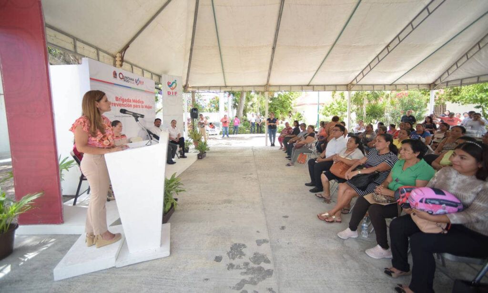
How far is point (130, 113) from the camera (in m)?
3.703
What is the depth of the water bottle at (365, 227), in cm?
276.8
